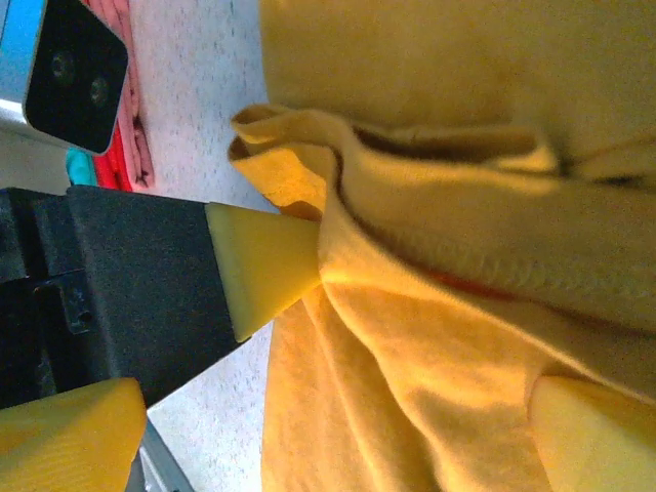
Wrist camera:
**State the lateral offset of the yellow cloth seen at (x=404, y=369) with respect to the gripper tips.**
right: 2 centimetres

